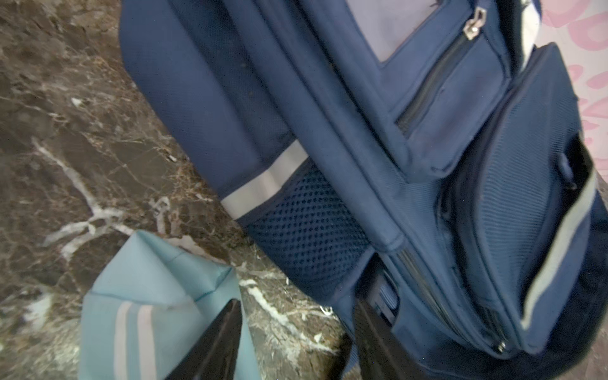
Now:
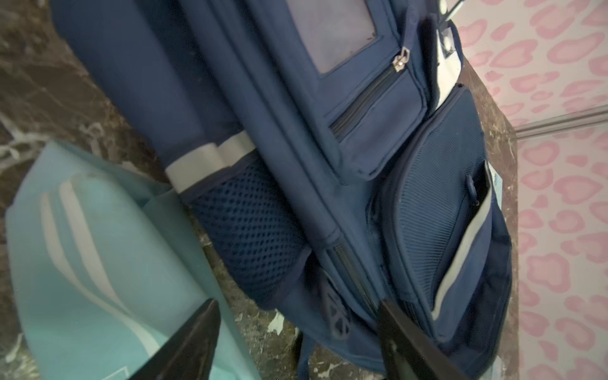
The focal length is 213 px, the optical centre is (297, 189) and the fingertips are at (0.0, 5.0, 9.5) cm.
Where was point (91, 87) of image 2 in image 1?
[165, 161]
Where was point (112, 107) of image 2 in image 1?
[180, 179]
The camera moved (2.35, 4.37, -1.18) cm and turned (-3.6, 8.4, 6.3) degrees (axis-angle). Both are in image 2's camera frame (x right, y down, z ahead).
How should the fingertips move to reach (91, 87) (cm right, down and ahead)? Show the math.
In image 1: (165, 161)
Lens distortion: small
Corrected for the turn = (165, 161) rotated by (3.6, -8.4, -6.3) degrees = (112, 162)
Disparity in y = 162 - 87 = 75 px
Pixels from centre = 162 - 189 = -27 px
Depth = (focal length * move down - pixels from centre * move ahead) / disparity = (213 * 4.37 - (-27) * (-1.18)) / 75 = (930.81 - 31.86) / 75 = 898.95 / 75 = 12.0 cm
Right of the camera: about -11.6 cm
Down from the camera: about -5.4 cm
From the fingertips = (right, down, depth) - fingertips = (-11.6, -5.4, 12.0) - (0.0, 5.0, 9.5) = (-11.6, -10.4, 2.5) cm
Is that point where the fingertips would close? no
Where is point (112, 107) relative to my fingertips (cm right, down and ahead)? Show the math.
In image 1: (180, 179)
Lens distortion: small
Corrected for the turn = (180, 179) rotated by (3.6, -8.4, -6.3) degrees = (134, 180)
Disparity in y = 180 - 107 = 73 px
Pixels from centre = 180 - 189 = -9 px
Depth = (focal length * move down - pixels from centre * move ahead) / disparity = (213 * 4.37 - (-9) * (-1.18)) / 73 = (930.81 - 10.62) / 73 = 920.19 / 73 = 12.6 cm
Right of the camera: about -10.9 cm
Down from the camera: about -4.6 cm
From the fingertips = (right, down, depth) - fingertips = (-10.9, -4.6, 12.6) - (0.0, 5.0, 9.5) = (-10.9, -9.6, 3.1) cm
Is that point where the fingertips would close? no
